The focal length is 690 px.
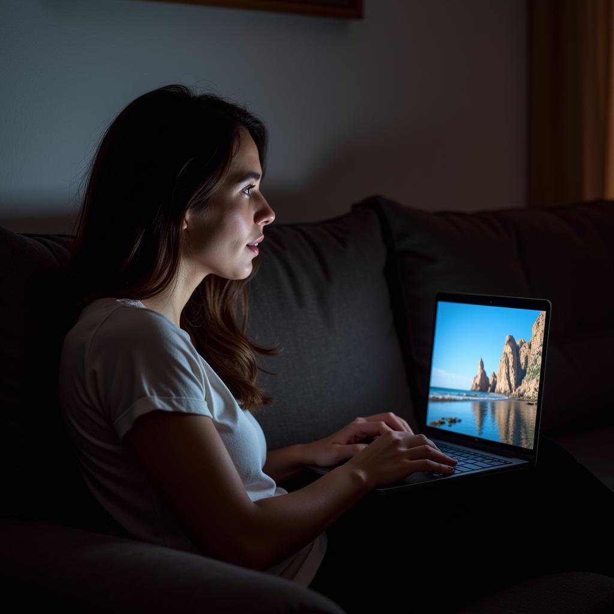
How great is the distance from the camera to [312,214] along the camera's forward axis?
1.92 metres

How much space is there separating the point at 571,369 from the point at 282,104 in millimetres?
982

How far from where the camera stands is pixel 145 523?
3.01ft

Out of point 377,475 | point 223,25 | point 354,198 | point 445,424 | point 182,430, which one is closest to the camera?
point 182,430

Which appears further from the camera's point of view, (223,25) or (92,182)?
(223,25)

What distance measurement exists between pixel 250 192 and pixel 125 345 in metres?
0.40

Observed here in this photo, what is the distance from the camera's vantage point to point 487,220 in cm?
177

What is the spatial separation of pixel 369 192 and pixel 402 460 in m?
1.18

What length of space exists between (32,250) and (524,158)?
1.86 m

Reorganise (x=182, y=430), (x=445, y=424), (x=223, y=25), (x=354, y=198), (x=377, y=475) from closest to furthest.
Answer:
(x=182, y=430), (x=377, y=475), (x=445, y=424), (x=223, y=25), (x=354, y=198)

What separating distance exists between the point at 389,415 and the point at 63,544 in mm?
625

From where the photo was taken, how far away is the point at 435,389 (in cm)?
139

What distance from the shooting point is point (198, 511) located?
2.64ft

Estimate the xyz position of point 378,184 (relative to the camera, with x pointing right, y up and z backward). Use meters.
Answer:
(0.21, 0.37, -2.07)

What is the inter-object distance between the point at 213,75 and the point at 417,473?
1089 mm

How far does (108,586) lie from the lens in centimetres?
69

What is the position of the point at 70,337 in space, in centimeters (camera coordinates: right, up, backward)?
(-32, -4, -93)

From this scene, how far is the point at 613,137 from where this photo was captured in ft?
7.27

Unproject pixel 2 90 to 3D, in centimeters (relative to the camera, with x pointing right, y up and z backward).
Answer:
(-60, 43, -137)

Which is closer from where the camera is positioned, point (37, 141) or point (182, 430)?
point (182, 430)

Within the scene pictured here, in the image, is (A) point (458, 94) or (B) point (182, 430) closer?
(B) point (182, 430)

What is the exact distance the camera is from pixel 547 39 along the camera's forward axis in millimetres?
2332

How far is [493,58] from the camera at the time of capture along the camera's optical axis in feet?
7.48
